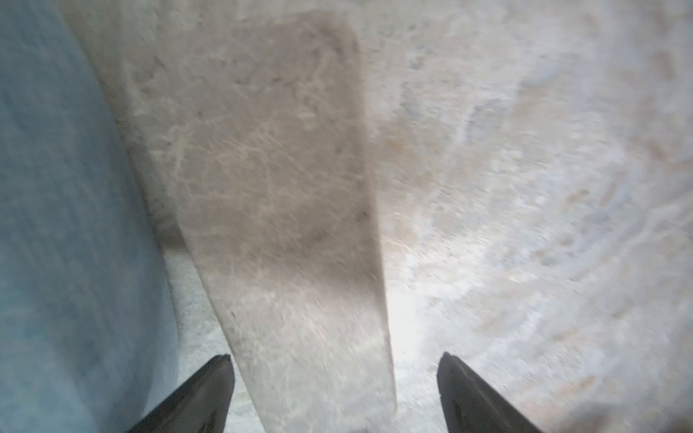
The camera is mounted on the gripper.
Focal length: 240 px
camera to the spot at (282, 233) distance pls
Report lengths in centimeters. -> 8.4
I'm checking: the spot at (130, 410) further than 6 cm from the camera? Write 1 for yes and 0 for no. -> 1
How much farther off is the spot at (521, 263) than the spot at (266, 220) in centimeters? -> 6.0
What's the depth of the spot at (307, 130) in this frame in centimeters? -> 7.6
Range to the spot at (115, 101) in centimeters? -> 9.2
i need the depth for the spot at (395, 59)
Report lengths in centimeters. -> 10.0
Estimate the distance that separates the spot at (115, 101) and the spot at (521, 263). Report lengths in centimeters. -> 20.9
